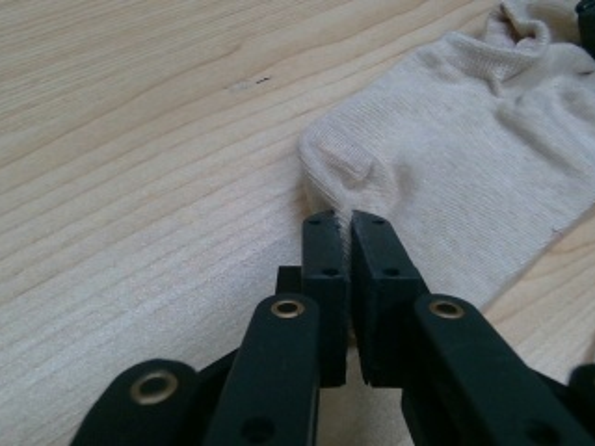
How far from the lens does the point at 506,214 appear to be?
4.37 inches

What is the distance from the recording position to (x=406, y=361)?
75 mm

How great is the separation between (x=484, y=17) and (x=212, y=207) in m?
0.15

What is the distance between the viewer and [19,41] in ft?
0.51

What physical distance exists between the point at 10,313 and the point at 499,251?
12.7 cm

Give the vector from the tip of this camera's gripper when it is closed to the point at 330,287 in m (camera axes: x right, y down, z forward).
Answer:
(-0.005, 0.004, -0.038)

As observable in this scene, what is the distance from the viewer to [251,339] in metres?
0.06

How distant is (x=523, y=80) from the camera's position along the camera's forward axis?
5.95 inches

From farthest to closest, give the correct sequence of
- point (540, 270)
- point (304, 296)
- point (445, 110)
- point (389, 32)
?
point (389, 32) > point (445, 110) > point (540, 270) > point (304, 296)

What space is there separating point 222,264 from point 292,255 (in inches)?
0.79

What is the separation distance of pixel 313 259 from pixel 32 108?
11.9 cm

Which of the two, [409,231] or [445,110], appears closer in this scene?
[409,231]

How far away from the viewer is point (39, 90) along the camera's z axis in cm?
14.3

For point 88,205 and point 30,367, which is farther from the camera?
point 88,205

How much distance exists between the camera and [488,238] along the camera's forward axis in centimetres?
10.5

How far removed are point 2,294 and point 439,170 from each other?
4.94 inches

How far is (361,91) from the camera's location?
0.14m

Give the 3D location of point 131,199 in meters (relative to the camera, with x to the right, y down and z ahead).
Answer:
(-0.050, -0.007, 0.123)

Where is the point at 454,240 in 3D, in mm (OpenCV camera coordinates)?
(41, 5, 104)

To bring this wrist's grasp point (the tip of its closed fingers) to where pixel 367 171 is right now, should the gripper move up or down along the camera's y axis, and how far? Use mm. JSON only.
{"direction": "up", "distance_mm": 22}

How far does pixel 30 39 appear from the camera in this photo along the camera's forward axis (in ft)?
0.51

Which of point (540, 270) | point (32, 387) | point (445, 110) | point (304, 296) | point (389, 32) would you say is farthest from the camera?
point (389, 32)

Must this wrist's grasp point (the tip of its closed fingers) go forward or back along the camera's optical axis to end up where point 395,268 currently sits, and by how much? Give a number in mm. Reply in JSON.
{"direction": "back", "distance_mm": 37}

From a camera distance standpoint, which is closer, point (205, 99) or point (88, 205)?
point (88, 205)

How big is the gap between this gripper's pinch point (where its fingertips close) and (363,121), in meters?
0.04

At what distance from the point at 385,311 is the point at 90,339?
0.07 meters

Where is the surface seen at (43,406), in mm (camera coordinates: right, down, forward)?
(-59, 43, 94)
